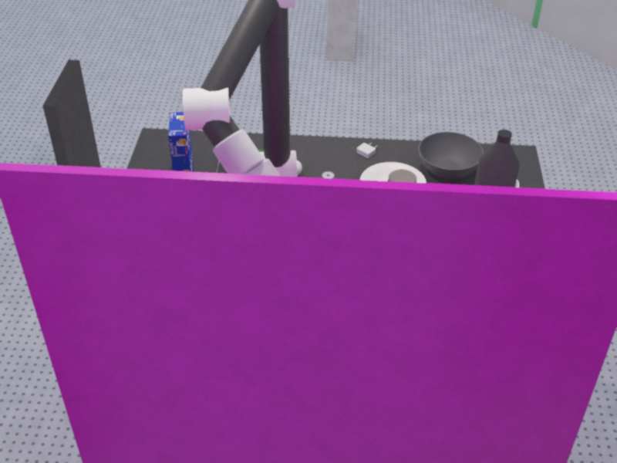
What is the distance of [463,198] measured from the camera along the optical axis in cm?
137.6

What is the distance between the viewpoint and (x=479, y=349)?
1.62 meters

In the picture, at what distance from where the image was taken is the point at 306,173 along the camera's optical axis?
2.18m

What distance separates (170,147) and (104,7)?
10.483 feet

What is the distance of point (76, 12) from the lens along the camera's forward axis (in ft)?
15.87

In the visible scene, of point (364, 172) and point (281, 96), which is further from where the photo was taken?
point (364, 172)

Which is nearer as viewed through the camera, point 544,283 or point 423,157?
point 544,283

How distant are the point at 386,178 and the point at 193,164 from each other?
506 mm

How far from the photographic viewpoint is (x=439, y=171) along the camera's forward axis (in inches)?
83.19

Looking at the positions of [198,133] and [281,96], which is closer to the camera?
[281,96]

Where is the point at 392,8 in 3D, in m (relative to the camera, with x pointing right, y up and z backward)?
(0.490, 1.292, -4.887)

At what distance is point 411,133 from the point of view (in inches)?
155.58

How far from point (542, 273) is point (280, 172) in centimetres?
64.8

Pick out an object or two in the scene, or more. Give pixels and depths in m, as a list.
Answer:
- bowl (450,154): 2.227 m

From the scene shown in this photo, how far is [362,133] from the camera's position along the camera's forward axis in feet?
12.96

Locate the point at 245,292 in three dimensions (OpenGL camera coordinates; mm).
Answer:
(-116, -112, -1559)

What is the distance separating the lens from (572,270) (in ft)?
4.80

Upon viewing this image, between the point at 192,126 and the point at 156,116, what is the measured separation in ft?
8.36
